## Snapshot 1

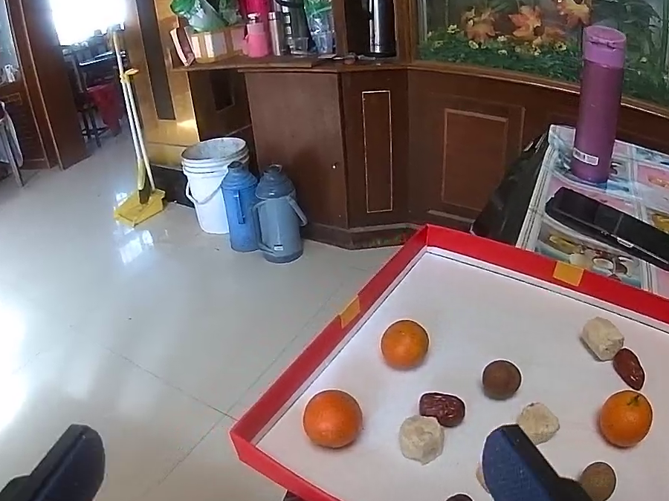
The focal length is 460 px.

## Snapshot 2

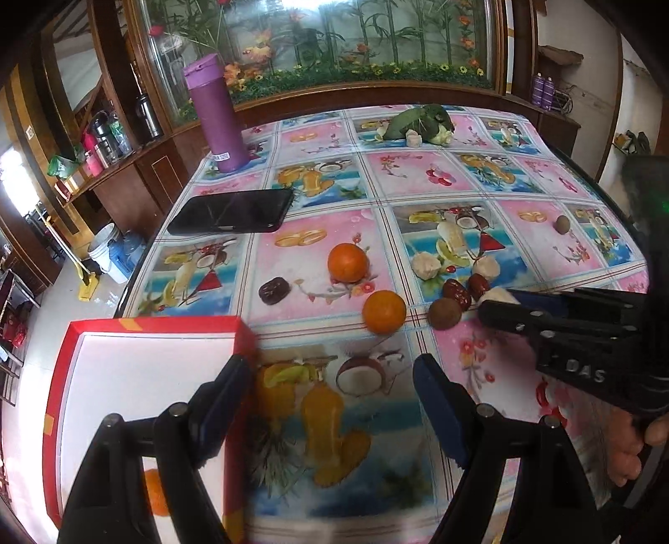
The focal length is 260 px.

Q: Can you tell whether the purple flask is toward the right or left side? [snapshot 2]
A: left
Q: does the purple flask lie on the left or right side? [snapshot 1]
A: right
